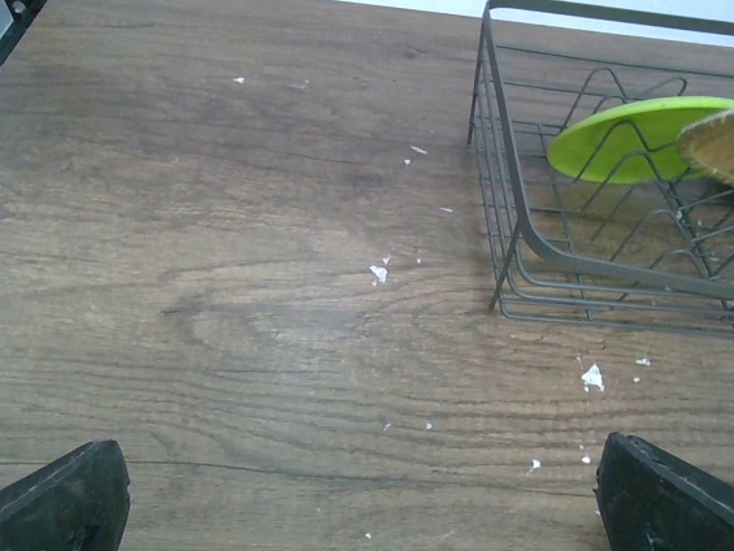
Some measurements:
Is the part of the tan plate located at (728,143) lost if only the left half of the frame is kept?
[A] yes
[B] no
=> [A] yes
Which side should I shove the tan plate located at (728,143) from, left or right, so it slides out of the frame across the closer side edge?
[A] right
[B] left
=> [B] left
